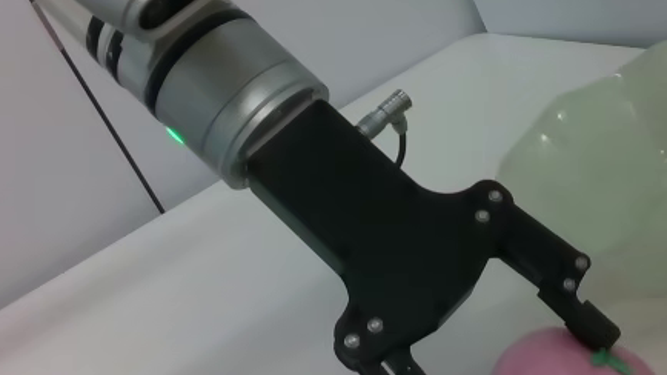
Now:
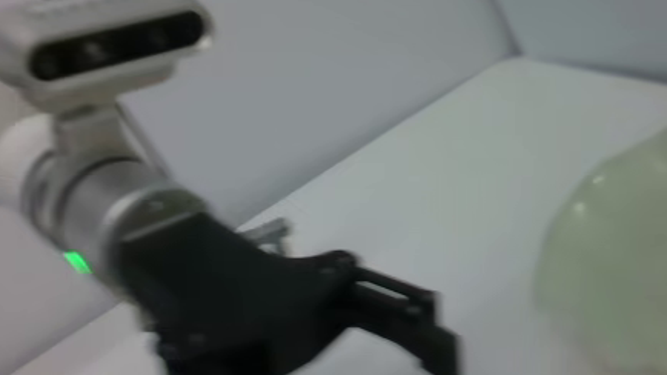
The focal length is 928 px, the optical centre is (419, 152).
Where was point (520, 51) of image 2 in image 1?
[482, 29]
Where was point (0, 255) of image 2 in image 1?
out of view
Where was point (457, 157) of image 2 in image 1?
[419, 123]
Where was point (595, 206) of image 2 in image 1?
[558, 137]
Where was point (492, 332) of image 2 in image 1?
hidden
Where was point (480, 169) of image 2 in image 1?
[442, 131]
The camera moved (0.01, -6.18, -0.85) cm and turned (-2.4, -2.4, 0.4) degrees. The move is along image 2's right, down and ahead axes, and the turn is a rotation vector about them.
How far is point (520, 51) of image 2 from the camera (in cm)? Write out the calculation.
In image 1: (482, 29)
Lens distortion: small
Without the rotation = (482, 29) rotated by (2.4, 2.4, -0.4) degrees = (521, -12)
Disparity in y = -12 - 51 = -63 px
Pixels from centre = -12 - 152 = -164 px
Depth = (focal length * move down - pixels from centre * move ahead) / disparity = (928 * (-6.18) - (-164) * (-0.85)) / (-63) = (-5735.04 - 139.4) / (-63) = -5874.44 / (-63) = 93.2 cm
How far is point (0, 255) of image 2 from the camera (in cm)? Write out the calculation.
In image 1: out of view, so can't triangulate
Depth ≈ 80.2 cm
